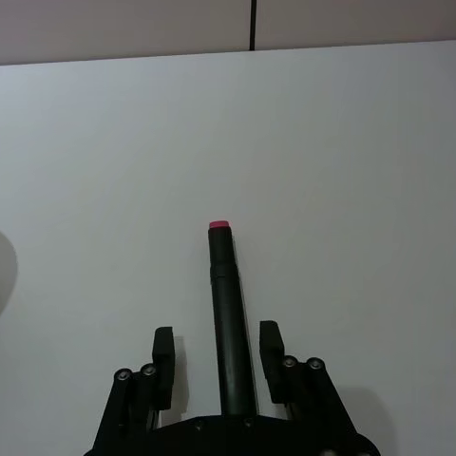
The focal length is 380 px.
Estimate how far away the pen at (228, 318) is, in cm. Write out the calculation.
Real size ≈ 1.6 cm
Edge pixels: (214, 320), (245, 317)
Size in the image = √((245 − 214)² + (320 − 317)²) = 31 px
Depth = focal length × real size / size in the image = 380 × 1.6 / 31 = 19.6 cm
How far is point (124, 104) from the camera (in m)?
0.31
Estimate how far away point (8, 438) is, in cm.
18.3
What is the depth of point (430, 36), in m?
0.33
